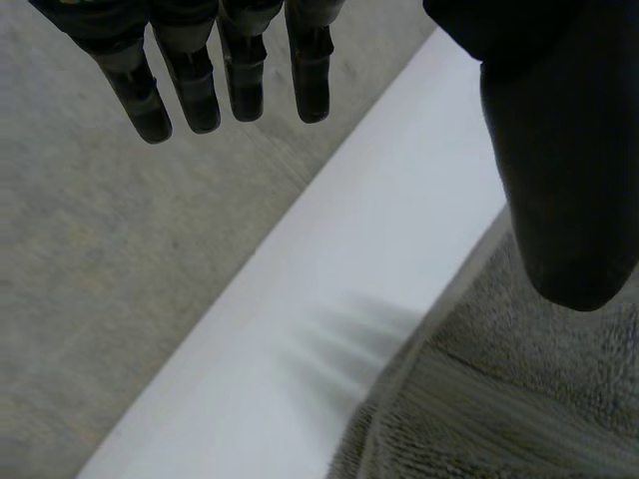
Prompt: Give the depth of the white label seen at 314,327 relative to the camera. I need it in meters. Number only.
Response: No white label visible

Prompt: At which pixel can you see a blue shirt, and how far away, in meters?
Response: Can't see any blue shirt

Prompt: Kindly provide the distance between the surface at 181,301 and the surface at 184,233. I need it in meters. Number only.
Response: 0.102

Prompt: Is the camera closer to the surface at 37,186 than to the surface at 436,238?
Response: No

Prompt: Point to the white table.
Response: 338,269

